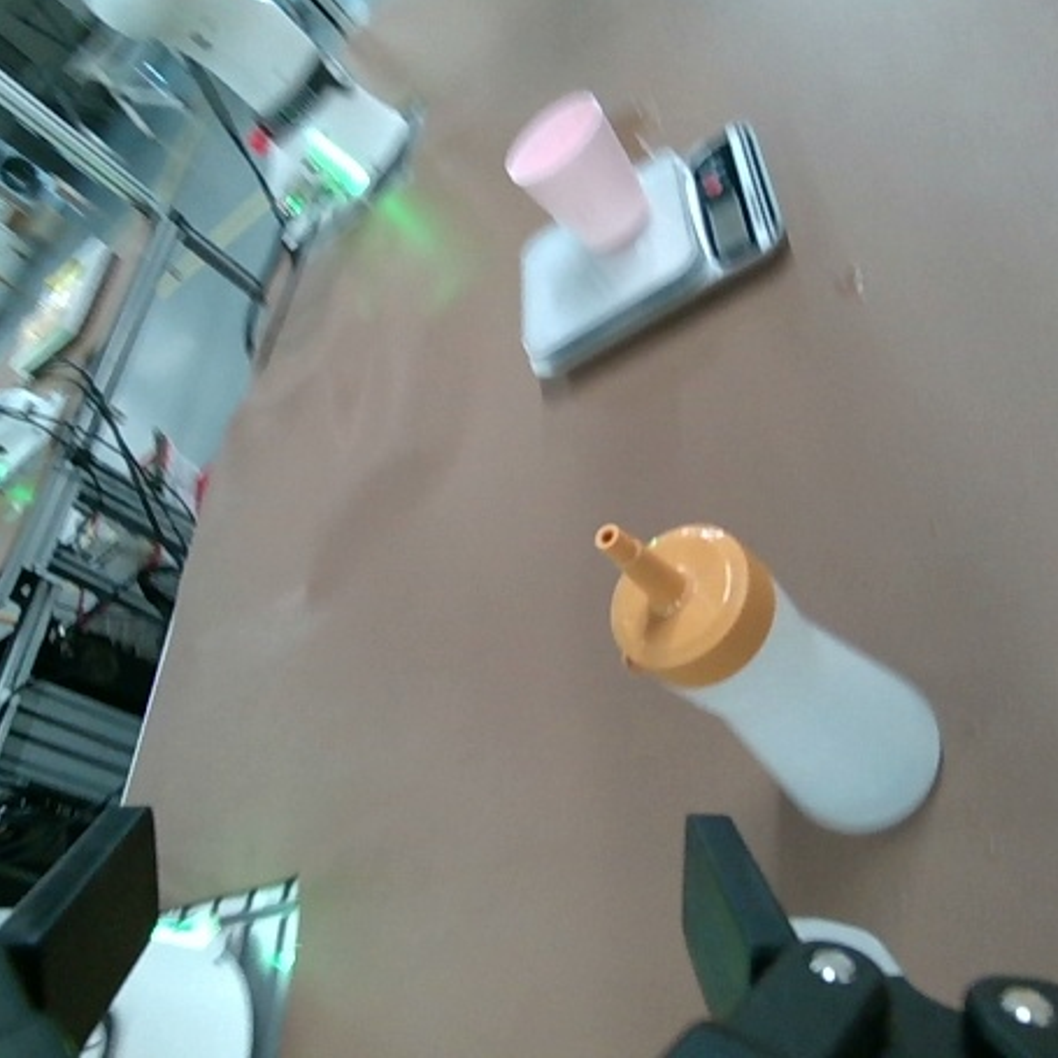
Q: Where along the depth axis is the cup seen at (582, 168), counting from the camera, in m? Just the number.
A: 0.598
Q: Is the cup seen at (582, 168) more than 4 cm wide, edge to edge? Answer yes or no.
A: Yes
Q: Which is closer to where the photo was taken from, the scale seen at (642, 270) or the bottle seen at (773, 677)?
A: bottle
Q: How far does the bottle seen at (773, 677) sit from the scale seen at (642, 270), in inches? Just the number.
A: 15.2
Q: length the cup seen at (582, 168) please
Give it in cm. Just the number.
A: 11.2
